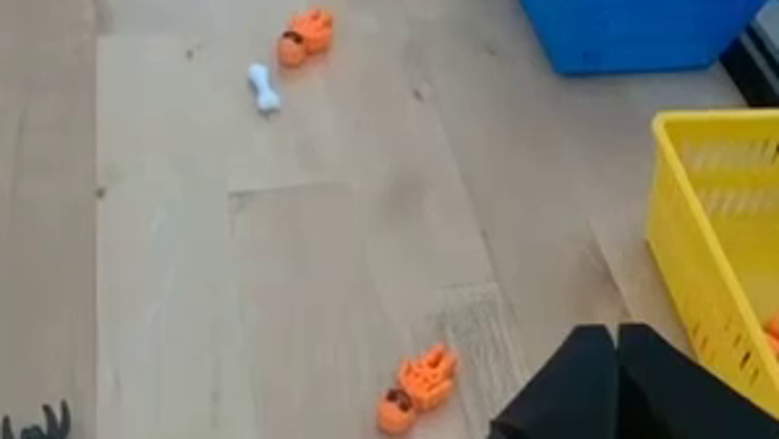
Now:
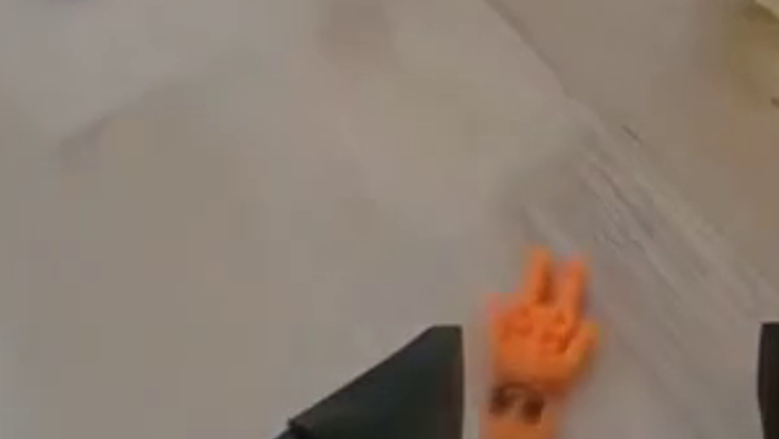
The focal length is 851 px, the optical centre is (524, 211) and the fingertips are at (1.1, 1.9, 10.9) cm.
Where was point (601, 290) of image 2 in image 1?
[460, 373]
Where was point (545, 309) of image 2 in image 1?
[429, 369]
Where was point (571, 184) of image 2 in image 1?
[471, 319]
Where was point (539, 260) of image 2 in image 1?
[438, 347]
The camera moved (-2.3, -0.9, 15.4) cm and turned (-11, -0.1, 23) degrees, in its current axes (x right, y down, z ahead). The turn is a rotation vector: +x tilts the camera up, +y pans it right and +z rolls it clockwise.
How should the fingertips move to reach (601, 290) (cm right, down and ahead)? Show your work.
In image 1: (460, 373)
Lens distortion: small
Without the rotation = (460, 373) rotated by (11, 0.1, -23) degrees = (498, 223)
Shift in x = 498 - 601 = -103 px
Pixels from centre = 498 - 524 = -26 px
Depth = (focal length * move right - pixels from centre * move ahead) / shift = (851 * (-2.3) - (-26) * 15.4) / (-103) = (-1957.3 - (-400.4)) / (-103) = -1556.9 / (-103) = 15.1 cm
Right of the camera = (x - centre x) * depth / focal length = (601 - 524) * 15.1 / 851 = 1.4 cm
Down from the camera = (y - centre y) * depth / focal length = (290 - 211) * 15.1 / 851 = 1.4 cm
Offset = (right, down, depth) - fingertips = (1.4, 1.4, 15.1) - (1.1, 1.9, 10.9) = (0.3, -0.5, 4.2) cm
Between the fingers? no
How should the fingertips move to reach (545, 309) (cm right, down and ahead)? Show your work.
In image 1: (429, 369)
Lens distortion: small
Without the rotation = (429, 369) rotated by (11, 0.1, -23) degrees = (468, 232)
Shift in x = 468 - 545 = -77 px
Pixels from centre = 468 - 524 = -56 px
Depth = (focal length * move right - pixels from centre * move ahead) / shift = (851 * (-2.3) - (-56) * 15.4) / (-77) = (-1957.3 - (-862.4)) / (-77) = -1094.9 / (-77) = 14.2 cm
Right of the camera = (x - centre x) * depth / focal length = (545 - 524) * 14.2 / 851 = 0.4 cm
Down from the camera = (y - centre y) * depth / focal length = (309 - 211) * 14.2 / 851 = 1.6 cm
Offset = (right, down, depth) - fingertips = (0.4, 1.6, 14.2) - (1.1, 1.9, 10.9) = (-0.7, -0.3, 3.3) cm
Between the fingers? no
